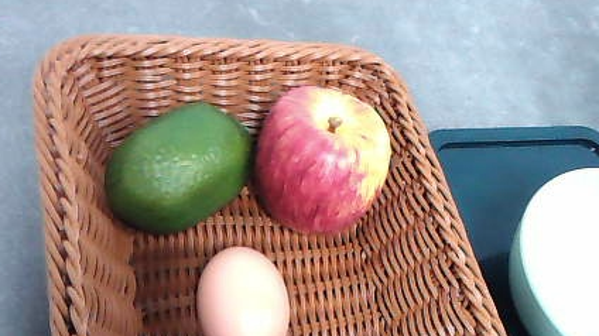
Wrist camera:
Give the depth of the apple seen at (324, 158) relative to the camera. Close to 31.3cm.
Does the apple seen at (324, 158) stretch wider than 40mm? Yes.
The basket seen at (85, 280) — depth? Close to 26.7cm.
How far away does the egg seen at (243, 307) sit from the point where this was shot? Estimated at 29.5cm.
